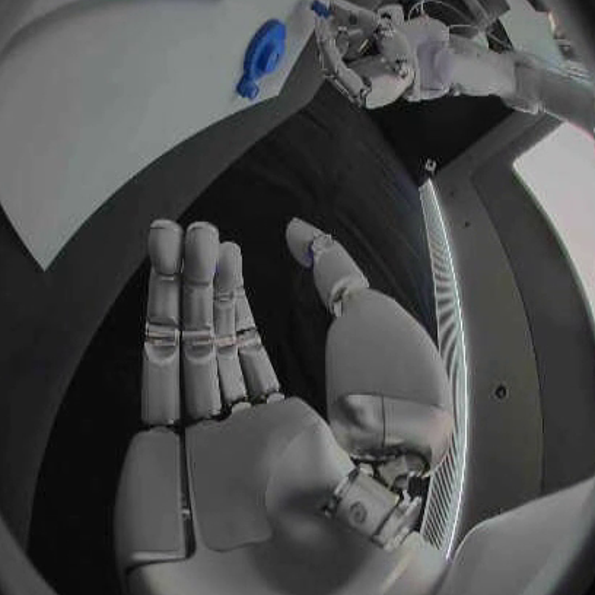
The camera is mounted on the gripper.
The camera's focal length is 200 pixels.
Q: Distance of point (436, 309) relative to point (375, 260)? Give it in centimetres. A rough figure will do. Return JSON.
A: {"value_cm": 73}
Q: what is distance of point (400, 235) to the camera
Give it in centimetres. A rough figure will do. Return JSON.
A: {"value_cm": 145}
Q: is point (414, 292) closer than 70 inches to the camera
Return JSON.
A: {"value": true}
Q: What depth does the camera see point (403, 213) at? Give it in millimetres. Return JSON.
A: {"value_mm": 1650}
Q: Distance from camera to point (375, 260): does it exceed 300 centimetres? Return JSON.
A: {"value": false}
